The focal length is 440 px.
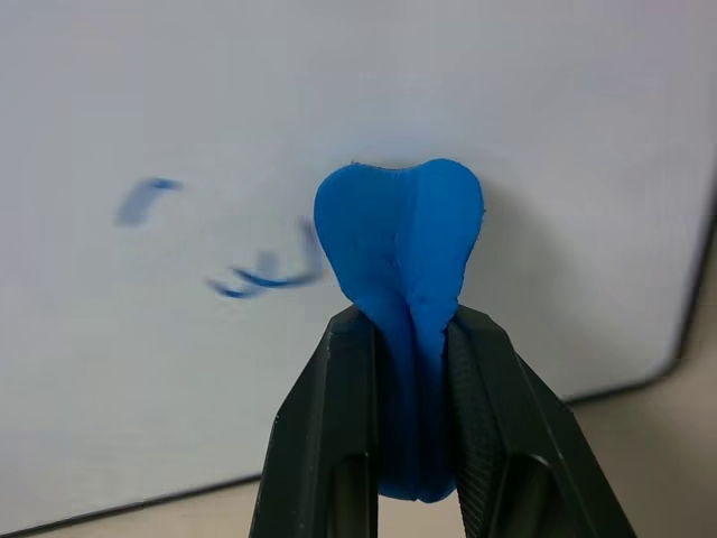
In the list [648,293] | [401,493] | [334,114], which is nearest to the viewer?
[401,493]

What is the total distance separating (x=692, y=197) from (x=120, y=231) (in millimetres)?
142

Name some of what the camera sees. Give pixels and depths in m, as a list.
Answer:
- blue eraser [400, 241]: 0.094 m

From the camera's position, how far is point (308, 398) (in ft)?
0.221

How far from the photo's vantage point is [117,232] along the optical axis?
0.109m

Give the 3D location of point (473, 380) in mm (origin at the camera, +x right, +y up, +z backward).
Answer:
(19, -17, -69)

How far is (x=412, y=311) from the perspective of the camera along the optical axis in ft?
0.273

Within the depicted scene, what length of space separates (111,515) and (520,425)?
0.581ft

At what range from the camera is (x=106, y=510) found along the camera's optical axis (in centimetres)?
17.2

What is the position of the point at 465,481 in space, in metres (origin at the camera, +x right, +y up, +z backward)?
(0.018, -0.034, -0.070)

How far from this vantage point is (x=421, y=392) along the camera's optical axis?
0.263 ft

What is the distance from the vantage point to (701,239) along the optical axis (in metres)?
0.115

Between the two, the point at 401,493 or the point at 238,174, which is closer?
the point at 401,493

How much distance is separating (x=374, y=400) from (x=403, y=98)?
0.067 metres

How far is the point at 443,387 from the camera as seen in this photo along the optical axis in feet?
0.262

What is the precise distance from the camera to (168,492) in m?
0.172

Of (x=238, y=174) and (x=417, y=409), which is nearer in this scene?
(x=417, y=409)

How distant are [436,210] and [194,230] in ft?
0.196
